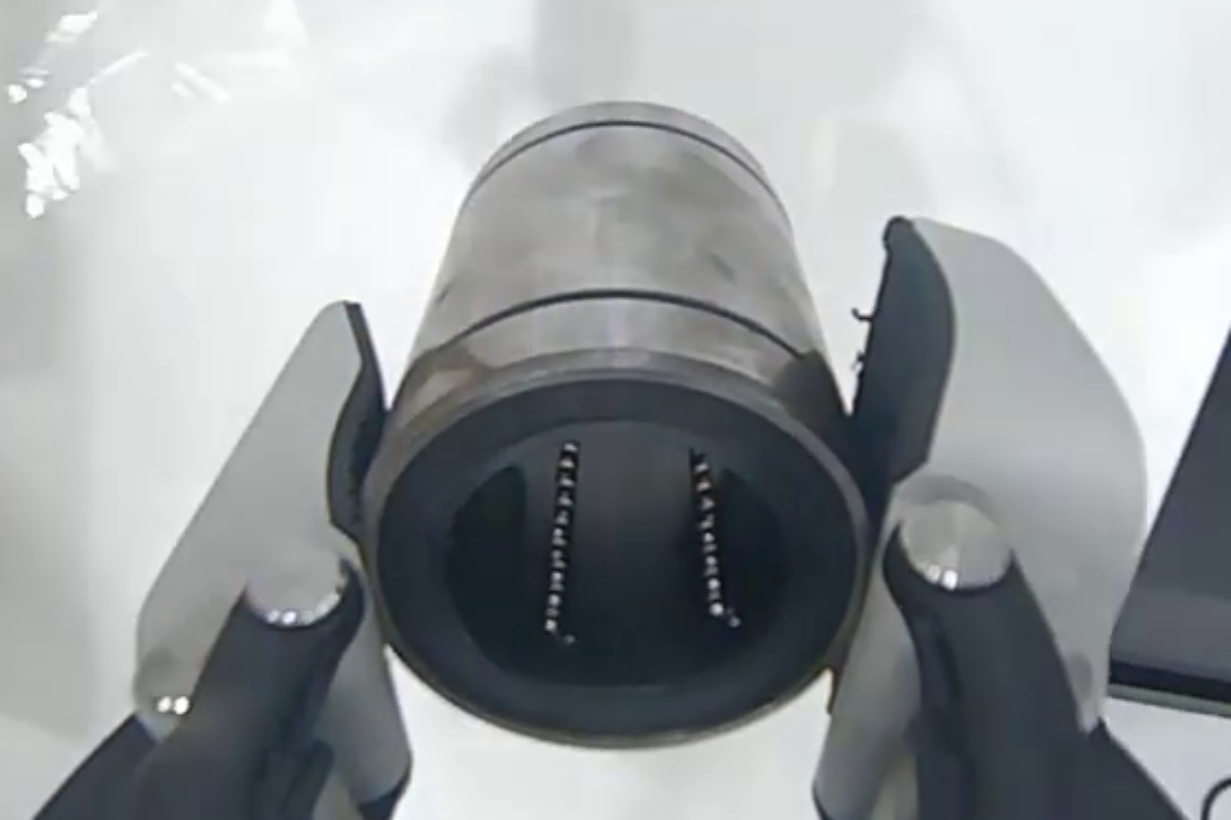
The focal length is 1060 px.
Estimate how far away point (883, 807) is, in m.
0.083
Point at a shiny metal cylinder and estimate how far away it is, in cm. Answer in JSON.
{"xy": [574, 576], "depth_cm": 10.9}
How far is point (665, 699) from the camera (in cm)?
10.6
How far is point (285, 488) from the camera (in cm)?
9.8
